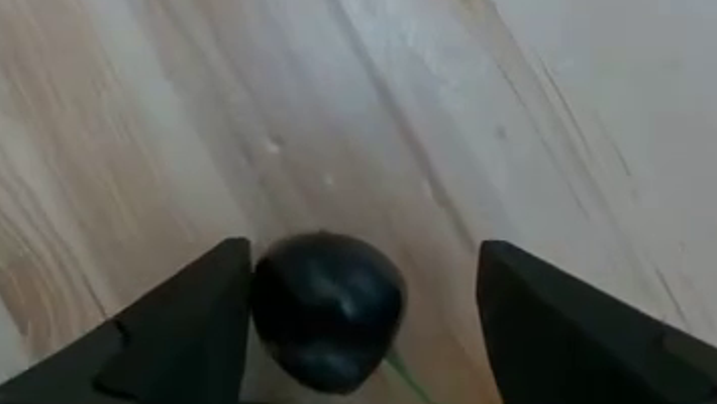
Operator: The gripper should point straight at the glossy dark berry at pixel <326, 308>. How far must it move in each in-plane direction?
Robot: left: 0.7 centimetres, down: 0.0 centimetres
